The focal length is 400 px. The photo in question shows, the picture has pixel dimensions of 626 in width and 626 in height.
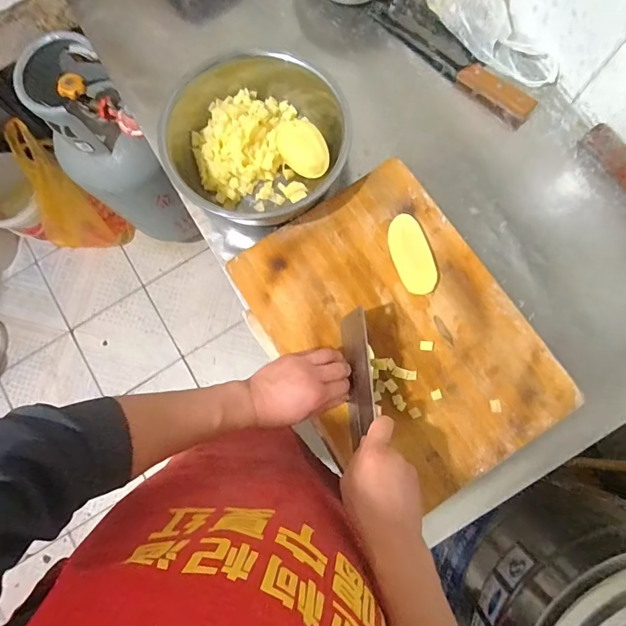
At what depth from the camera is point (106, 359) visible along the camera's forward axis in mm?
1439

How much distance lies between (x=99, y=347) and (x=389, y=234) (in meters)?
1.253

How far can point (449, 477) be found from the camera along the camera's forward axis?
518 millimetres

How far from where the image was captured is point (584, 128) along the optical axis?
60.2 centimetres

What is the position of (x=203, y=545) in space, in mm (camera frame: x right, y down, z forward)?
(-86, 183, 313)

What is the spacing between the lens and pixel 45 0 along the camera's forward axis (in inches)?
31.53

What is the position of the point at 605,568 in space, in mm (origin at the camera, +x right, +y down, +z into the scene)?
(359, 313, 491)

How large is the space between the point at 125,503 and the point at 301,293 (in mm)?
329

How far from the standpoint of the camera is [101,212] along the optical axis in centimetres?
136.6

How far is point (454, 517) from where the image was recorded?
0.557m

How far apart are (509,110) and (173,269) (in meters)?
1.181

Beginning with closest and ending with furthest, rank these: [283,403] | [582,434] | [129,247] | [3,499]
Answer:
[3,499] < [283,403] < [582,434] < [129,247]

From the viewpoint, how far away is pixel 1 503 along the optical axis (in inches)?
10.35

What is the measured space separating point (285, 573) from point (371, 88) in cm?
67.4

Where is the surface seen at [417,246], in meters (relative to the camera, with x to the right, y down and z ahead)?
(0.150, -0.095, 0.570)

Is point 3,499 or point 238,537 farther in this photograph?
point 238,537

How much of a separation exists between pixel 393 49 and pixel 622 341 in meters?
0.562

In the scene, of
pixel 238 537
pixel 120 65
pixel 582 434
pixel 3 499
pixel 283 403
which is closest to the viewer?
pixel 3 499

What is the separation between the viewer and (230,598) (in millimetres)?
256

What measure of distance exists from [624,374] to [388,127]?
19.69 inches

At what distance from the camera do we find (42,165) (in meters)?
1.179

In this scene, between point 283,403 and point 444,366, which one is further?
point 444,366

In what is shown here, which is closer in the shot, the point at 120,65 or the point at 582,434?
the point at 582,434
